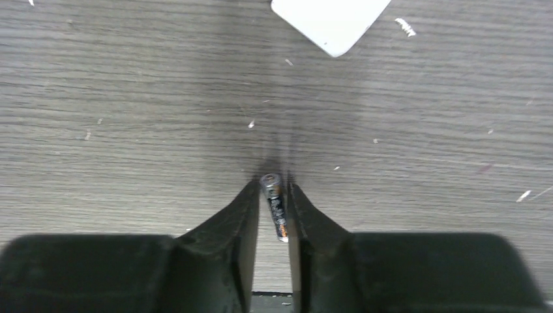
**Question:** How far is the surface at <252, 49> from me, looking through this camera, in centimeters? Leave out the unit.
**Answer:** 11.5

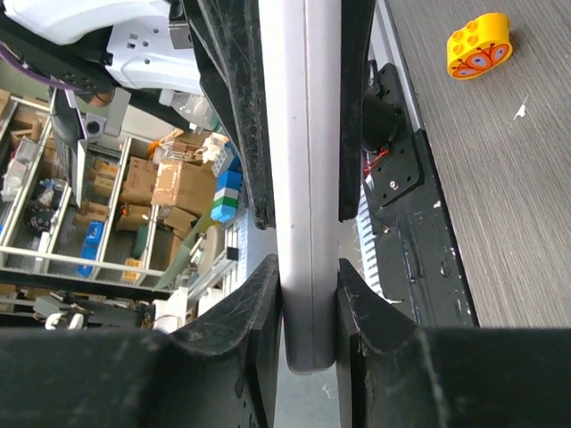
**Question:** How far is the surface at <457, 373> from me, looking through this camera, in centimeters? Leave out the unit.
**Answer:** 3.1

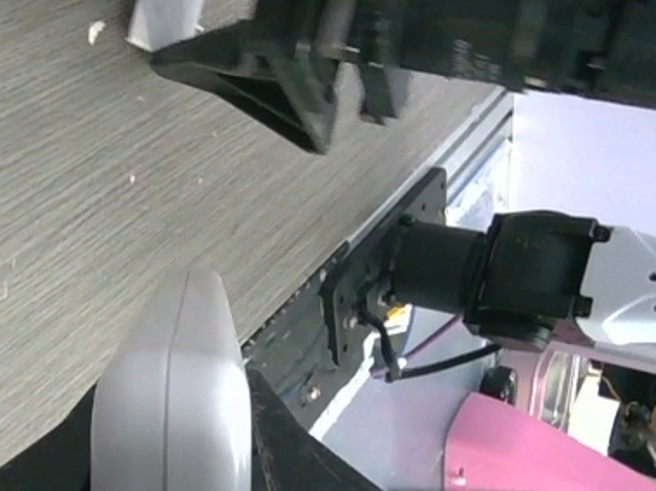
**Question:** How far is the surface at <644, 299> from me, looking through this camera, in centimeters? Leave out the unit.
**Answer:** 46.8

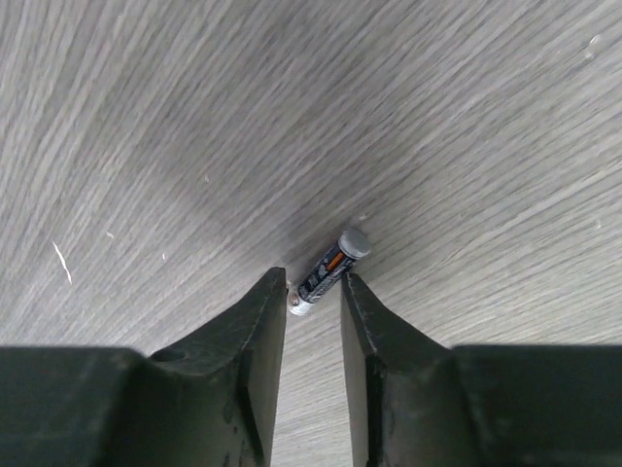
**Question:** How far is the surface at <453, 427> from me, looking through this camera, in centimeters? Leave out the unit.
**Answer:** 3.9

